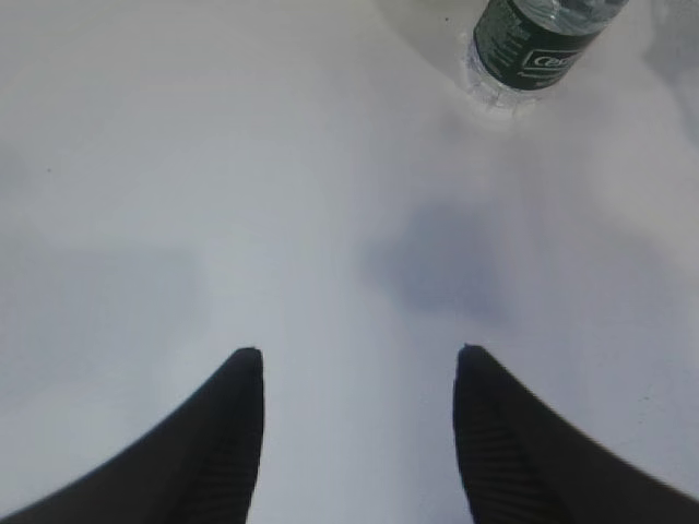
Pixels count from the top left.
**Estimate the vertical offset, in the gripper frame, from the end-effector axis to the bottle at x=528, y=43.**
6.9 centimeters up

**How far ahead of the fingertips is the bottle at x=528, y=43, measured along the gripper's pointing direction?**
about 19.1 centimeters

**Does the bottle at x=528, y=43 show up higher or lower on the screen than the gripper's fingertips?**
higher

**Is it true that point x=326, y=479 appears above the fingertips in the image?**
no

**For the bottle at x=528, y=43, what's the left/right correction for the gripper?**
8.6 centimeters right

